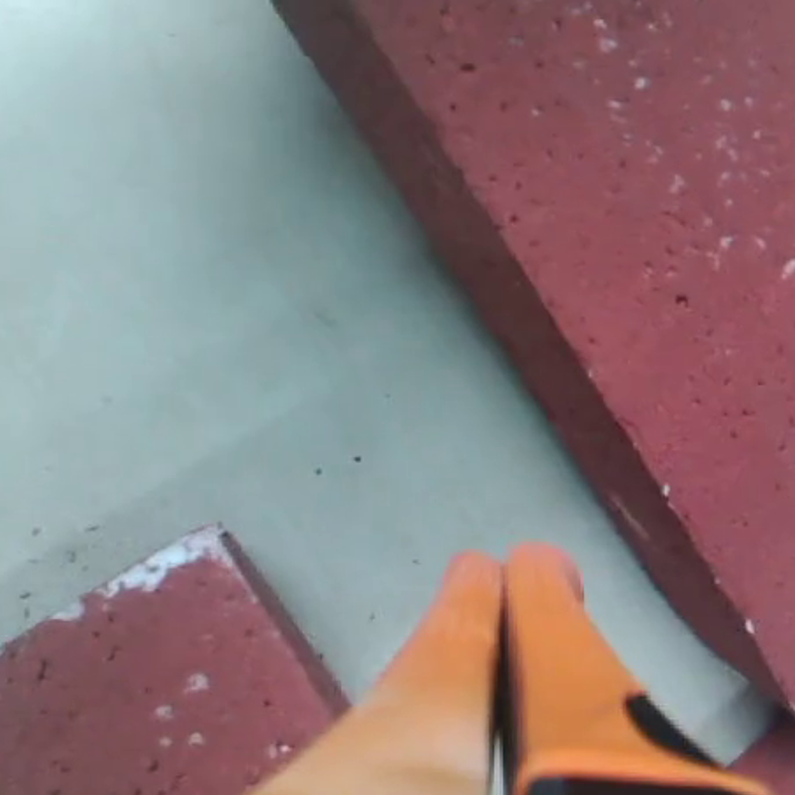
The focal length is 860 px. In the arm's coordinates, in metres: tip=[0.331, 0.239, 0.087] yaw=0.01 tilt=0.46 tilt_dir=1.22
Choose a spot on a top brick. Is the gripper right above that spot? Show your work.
Top brick: pixel (762, 241)
Going straight down, the gripper lands at: (430, 542)
Error right in the picture ≈ 0.066 m
Error up in the picture ≈ 0.070 m
Picture right, in the arm's axes = (cos(yaw), sin(yaw)) = (cos(0.01), sin(0.01)) = (1.000, 0.010)
Picture up, in the arm's axes = (-sin(yaw), cos(yaw)) = (-0.010, 1.000)
Move = error right · picture right + error up · picture up = 0.066 · (1.000, 0.010) + 0.070 · (-0.010, 1.000) = (0.065, 0.071) m
New position = tip + move = (0.331, 0.239) + (0.065, 0.071) = (0.396, 0.310) m
Length of the move = √(0.065² + 0.071²) = 0.096 m
Lined up (within 0.02 m)? 0.096 ≥ 0.02, so no
